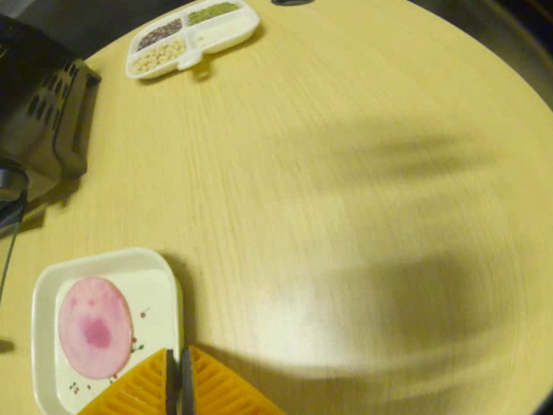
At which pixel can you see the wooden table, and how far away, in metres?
(360, 178), 0.152 metres

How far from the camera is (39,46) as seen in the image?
7.67 inches

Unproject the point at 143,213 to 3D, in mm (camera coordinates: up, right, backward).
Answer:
(-4, -91, -180)

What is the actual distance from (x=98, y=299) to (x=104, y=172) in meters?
0.13

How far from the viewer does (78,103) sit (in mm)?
239

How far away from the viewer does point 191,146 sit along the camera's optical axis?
19.2 cm

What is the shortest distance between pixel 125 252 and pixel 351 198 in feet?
0.42

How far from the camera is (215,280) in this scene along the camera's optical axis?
149 millimetres

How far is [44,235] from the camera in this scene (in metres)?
0.20

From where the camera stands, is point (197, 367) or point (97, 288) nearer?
point (197, 367)

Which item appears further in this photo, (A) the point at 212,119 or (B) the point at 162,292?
(A) the point at 212,119

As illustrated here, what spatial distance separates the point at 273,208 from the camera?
15.8 cm

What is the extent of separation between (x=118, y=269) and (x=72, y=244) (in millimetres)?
78

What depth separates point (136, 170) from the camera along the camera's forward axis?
0.20 metres

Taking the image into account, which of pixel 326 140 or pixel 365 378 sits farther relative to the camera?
pixel 326 140

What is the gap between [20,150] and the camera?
14.7 centimetres

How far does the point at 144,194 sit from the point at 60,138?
0.375 ft

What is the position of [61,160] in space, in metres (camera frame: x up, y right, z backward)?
(0.053, -0.176, -0.190)

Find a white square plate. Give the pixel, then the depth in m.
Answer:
(64,394), 0.119 m
